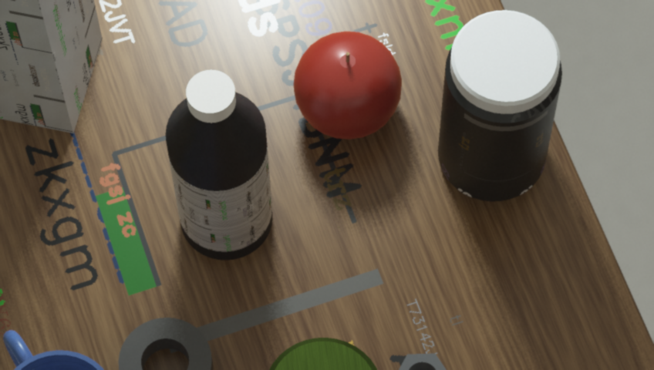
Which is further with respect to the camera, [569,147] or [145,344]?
[569,147]

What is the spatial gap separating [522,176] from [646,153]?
1126 millimetres

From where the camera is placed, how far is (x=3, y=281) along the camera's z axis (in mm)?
1425

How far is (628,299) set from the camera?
55.72 inches

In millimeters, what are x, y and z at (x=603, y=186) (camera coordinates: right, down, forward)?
(331, 1, 2492)

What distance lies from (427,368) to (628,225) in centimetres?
112.2

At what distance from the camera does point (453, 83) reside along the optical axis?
1.34 m

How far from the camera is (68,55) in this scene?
141.1cm

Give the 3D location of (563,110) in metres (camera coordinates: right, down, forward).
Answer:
(0.288, -0.091, 2.537)

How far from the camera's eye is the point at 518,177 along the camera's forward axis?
141.4 centimetres

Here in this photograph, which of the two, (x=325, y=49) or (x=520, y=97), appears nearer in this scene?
(x=520, y=97)

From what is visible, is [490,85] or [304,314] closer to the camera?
[490,85]

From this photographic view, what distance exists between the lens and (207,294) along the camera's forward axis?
1.42 m

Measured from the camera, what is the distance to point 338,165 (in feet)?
4.79

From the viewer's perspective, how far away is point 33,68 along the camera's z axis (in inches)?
54.89

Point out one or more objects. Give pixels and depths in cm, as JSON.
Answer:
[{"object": "bottle", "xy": [220, 168], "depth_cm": 130.8}]

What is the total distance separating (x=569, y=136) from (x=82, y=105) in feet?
3.74

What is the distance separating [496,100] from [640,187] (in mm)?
1205
